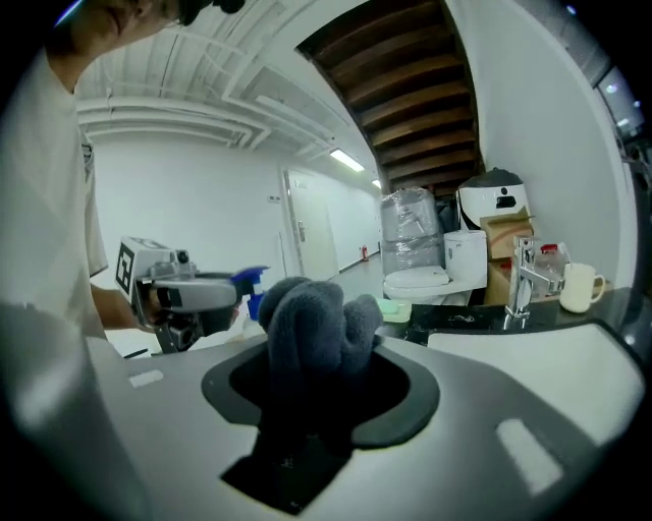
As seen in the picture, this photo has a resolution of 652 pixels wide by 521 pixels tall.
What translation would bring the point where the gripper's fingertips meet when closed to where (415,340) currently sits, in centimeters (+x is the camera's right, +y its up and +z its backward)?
(18.9, -11.3, -15.0)

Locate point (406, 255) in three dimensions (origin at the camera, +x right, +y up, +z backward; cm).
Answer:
(71.7, 0.6, -122.3)

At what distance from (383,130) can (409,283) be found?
5.416ft

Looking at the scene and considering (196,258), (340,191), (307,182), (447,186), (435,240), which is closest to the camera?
(435,240)

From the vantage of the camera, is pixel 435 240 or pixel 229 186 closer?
pixel 435 240

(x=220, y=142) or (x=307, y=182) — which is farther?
(x=307, y=182)

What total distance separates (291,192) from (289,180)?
210 millimetres

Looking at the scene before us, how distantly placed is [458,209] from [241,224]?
2.239 m

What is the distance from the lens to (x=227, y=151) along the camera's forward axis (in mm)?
1550

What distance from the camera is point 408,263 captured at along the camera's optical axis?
1.223m

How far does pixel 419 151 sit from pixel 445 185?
804mm

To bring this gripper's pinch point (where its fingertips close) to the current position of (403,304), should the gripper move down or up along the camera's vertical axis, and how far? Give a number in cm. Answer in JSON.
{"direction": "down", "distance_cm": 7.7}

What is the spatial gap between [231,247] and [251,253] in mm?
247

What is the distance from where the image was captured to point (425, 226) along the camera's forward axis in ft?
3.623

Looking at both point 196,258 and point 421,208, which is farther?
point 196,258

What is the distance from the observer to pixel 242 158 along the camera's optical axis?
5.635 feet

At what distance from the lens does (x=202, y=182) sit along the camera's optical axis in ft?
4.448

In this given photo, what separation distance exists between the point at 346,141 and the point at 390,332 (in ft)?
9.933

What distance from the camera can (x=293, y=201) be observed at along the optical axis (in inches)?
91.60

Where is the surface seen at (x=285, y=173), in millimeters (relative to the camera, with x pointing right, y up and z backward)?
(-581, 1310, -2231)

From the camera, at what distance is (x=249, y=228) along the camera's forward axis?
1.783 metres

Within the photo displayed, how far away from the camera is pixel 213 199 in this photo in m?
1.461

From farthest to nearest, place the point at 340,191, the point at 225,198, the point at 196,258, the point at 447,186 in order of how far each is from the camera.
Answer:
the point at 340,191, the point at 447,186, the point at 225,198, the point at 196,258

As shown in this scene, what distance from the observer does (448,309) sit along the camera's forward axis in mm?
319

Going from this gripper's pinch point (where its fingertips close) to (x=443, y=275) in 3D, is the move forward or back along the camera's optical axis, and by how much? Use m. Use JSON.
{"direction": "forward", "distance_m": 0.677}

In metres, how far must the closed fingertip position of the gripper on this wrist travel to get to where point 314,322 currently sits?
0.051

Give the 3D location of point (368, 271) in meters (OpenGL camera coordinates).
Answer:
(0.983, -0.316, -3.257)
